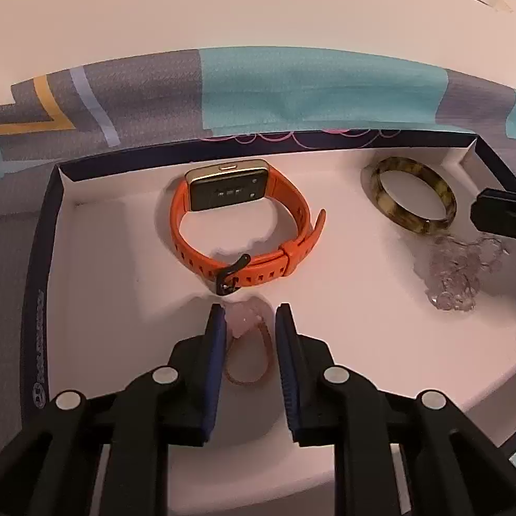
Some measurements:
Operator: How wide do my fingers need to spread to hold the orange watch?
(1) 66 mm (2) 37 mm
Robot: 1
Operator: What's the z-distance of the orange watch from the camera?
(1) 155 mm (2) 102 mm
Robot: 1
